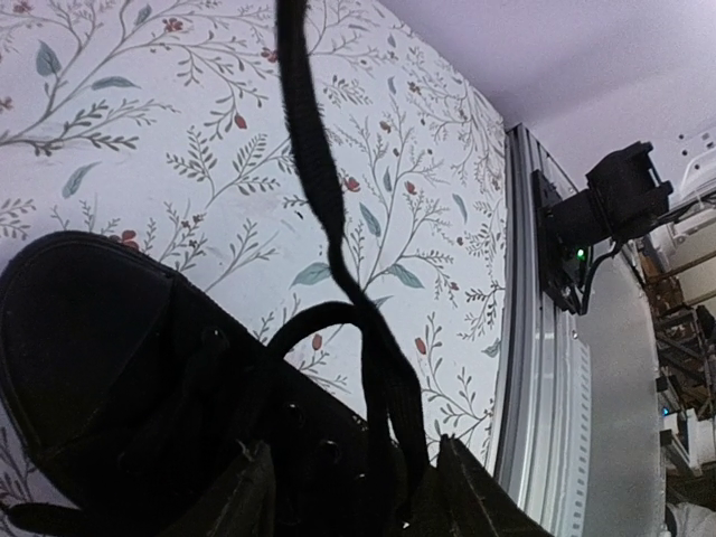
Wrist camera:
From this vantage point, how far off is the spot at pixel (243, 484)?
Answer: 6.8 cm
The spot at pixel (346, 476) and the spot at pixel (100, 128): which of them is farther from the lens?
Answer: The spot at pixel (100, 128)
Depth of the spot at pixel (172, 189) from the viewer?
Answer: 16.4 cm
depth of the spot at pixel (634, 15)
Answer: 34.6 cm
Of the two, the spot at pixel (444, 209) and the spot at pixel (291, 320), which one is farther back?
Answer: The spot at pixel (444, 209)
